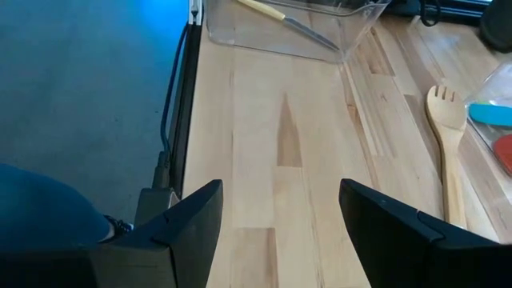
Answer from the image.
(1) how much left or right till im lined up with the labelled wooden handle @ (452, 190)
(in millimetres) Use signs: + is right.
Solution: 226
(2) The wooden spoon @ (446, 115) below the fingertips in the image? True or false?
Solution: False
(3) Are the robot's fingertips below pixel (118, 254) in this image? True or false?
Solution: False
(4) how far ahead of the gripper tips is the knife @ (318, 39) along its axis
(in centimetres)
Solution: 37.4
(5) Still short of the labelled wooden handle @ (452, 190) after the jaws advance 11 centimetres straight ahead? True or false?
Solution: True
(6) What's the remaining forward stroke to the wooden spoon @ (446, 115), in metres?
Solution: 0.280
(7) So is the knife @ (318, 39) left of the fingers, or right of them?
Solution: right
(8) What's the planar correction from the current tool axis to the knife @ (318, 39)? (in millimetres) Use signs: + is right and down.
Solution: [87, -68]
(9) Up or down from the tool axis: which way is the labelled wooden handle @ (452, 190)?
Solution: down
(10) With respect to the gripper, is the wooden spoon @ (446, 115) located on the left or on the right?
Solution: right
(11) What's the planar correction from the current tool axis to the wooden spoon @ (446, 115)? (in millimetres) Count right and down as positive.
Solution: [268, 40]
